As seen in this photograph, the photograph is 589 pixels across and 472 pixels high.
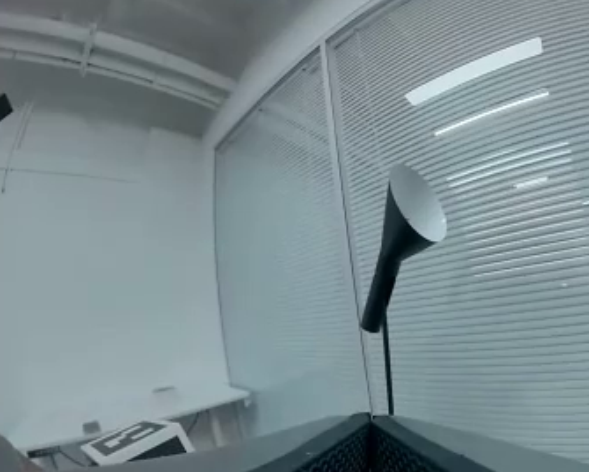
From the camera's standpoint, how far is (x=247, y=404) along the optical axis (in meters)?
1.29

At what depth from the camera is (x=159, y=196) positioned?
71.89 inches

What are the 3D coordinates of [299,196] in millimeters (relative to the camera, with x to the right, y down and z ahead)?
(19, -167, 1154)

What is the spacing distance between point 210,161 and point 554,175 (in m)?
1.99

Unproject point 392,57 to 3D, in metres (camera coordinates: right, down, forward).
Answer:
(0.319, -0.676, 0.877)

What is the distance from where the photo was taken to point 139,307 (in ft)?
4.92

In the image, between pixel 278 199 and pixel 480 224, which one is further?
pixel 278 199

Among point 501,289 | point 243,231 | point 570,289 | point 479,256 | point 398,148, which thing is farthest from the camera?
point 243,231

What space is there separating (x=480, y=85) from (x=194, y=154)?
6.414ft

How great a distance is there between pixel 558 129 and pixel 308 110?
98.6 centimetres

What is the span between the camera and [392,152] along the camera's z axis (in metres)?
0.82

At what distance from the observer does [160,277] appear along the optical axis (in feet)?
5.32

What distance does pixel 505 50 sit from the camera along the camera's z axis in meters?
0.56

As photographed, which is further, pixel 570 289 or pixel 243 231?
pixel 243 231

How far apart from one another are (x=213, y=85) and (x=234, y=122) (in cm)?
40.2

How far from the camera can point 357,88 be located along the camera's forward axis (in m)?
0.99

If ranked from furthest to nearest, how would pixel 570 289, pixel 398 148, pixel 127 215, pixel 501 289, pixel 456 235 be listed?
1. pixel 127 215
2. pixel 398 148
3. pixel 456 235
4. pixel 501 289
5. pixel 570 289

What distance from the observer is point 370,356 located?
77.9 centimetres

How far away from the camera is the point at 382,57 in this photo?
916 millimetres

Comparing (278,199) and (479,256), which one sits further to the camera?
(278,199)

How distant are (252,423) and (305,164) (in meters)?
1.38

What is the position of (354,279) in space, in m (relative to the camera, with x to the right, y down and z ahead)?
(0.196, 0.142, 0.868)

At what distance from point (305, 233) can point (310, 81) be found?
733 mm
